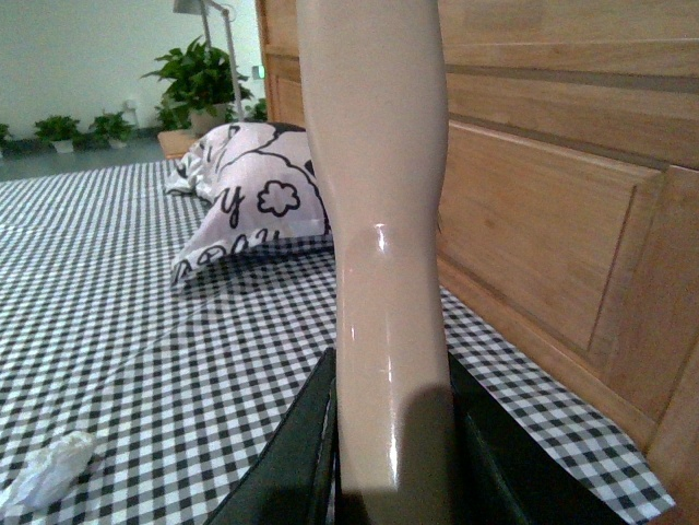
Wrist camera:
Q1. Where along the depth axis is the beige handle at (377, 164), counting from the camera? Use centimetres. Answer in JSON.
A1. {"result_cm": 9.8}

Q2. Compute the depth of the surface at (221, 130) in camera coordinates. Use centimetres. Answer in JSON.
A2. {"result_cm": 91.4}

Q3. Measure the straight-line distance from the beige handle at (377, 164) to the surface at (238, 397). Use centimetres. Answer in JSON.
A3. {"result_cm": 44.4}

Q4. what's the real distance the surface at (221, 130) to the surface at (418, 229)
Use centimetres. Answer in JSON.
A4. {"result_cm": 91.3}

